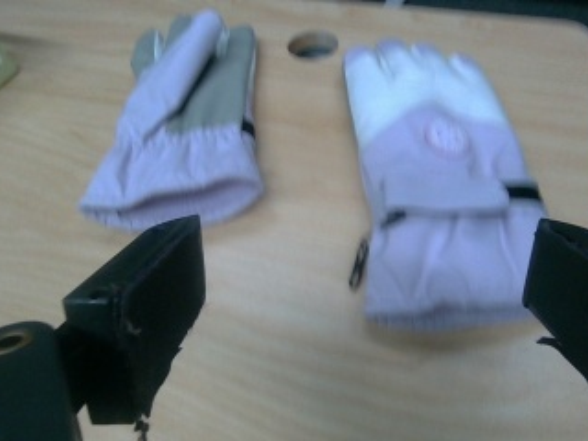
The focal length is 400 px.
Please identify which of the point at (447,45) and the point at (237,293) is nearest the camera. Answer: The point at (237,293).
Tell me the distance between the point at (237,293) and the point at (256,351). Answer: Approximately 3.8 cm.
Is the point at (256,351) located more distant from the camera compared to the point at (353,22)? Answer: No.
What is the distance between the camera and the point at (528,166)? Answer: Approximately 26.9 cm.
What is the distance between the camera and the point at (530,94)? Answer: Approximately 31.1 cm.
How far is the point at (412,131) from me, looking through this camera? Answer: Approximately 25.1 cm.
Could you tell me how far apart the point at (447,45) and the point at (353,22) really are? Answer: Approximately 9.9 cm.
